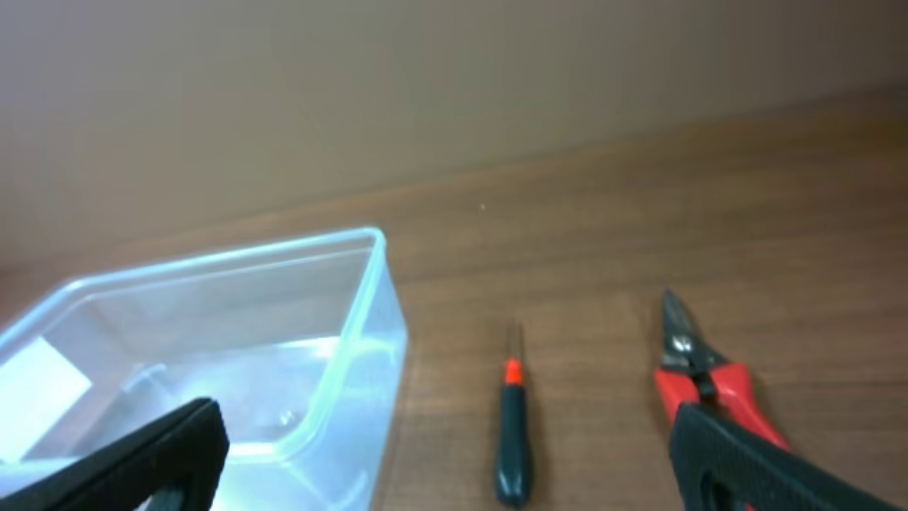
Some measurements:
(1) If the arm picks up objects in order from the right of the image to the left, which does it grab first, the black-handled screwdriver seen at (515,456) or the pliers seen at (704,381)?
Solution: the pliers
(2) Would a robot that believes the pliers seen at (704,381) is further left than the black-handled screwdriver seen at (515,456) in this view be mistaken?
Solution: yes
